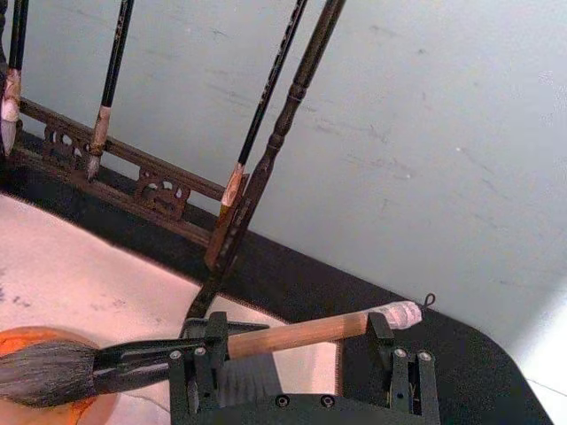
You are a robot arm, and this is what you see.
Q: Point to a handle, then give the depth in cm. If something is missing from the image, reply "absent".
A: (297, 335), 20 cm
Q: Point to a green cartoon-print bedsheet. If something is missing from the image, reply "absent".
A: absent
